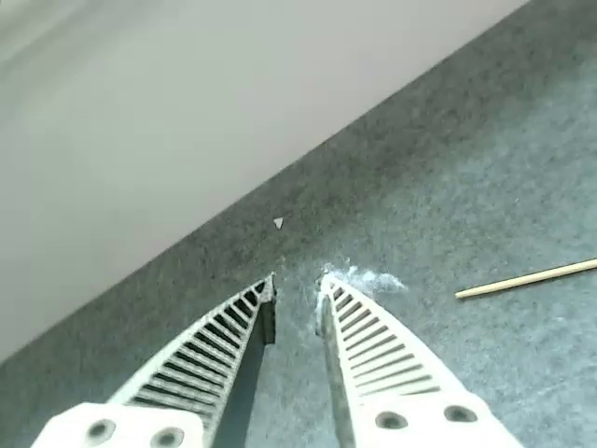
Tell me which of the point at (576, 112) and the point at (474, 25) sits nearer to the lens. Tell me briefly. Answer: It looks like the point at (576, 112) is nearer.
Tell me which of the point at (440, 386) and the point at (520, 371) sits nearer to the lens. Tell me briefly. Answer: It looks like the point at (440, 386) is nearer.
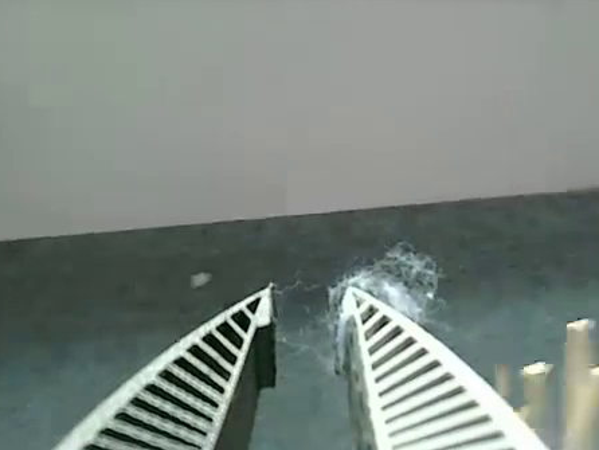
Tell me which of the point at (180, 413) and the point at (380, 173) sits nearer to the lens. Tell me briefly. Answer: It looks like the point at (180, 413) is nearer.
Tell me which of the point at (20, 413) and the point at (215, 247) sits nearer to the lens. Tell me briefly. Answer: It looks like the point at (20, 413) is nearer.
